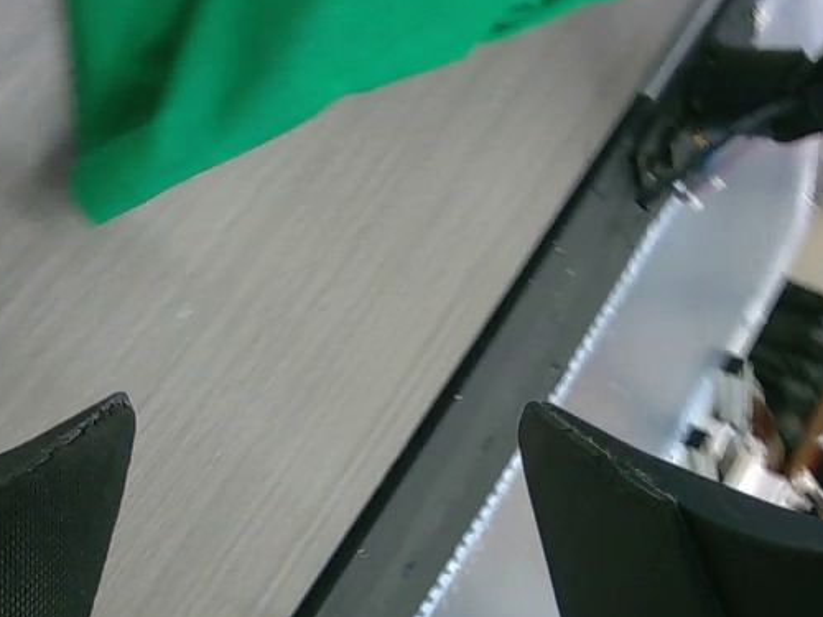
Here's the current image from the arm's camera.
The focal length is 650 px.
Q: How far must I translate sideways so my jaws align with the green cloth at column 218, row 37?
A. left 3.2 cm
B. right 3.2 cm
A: A.
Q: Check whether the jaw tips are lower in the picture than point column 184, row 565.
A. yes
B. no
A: B.
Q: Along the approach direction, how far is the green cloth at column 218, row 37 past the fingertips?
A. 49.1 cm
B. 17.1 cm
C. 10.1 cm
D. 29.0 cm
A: C.
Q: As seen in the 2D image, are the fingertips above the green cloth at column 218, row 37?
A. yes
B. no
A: B.
